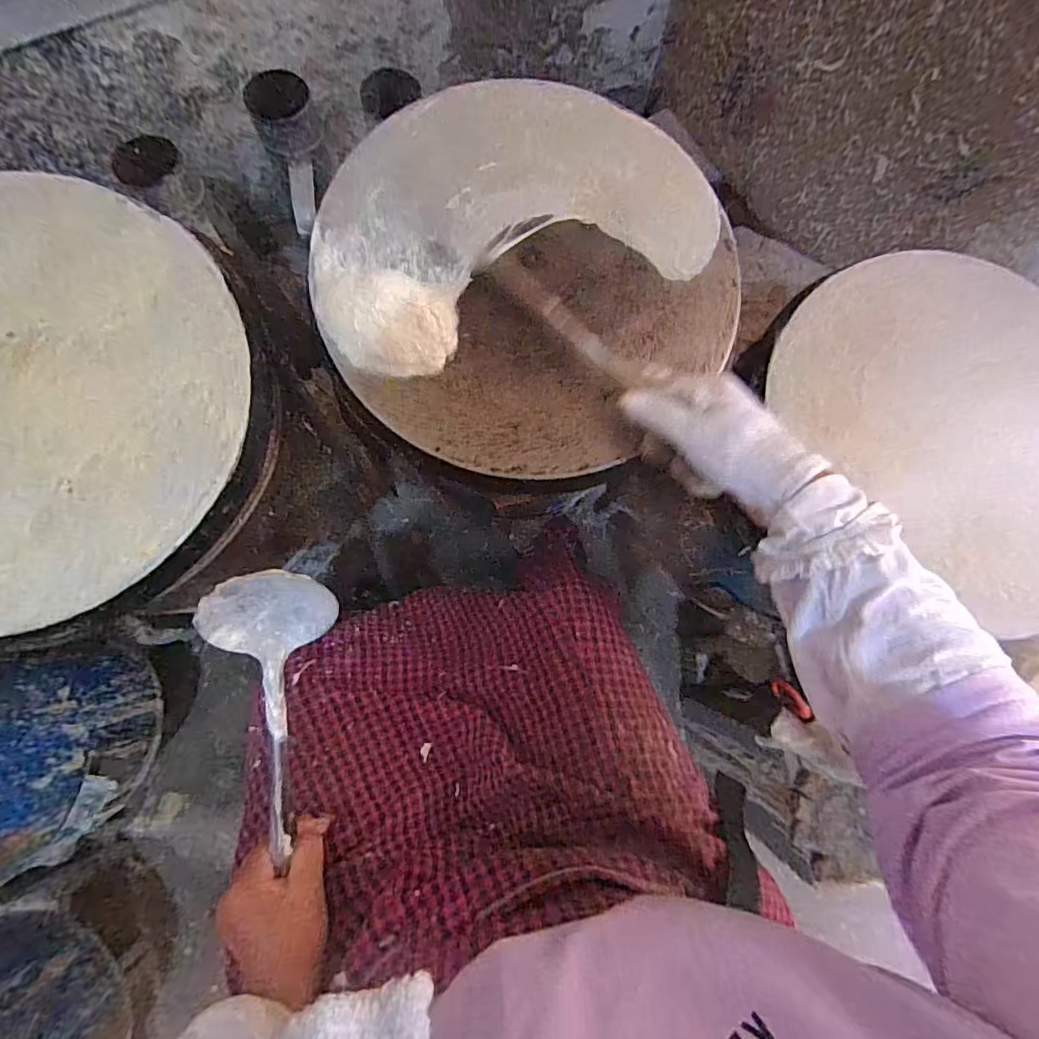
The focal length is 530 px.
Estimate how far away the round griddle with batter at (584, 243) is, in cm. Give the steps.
Endpoints: (309, 278), (740, 278)
True size ≈ 38.4 cm
Size in pixels = 740 - 309 = 431 px
Distance from the camera = focal length × true size / size in pixels = 530 × 38.4 / 431 = 47.2 cm
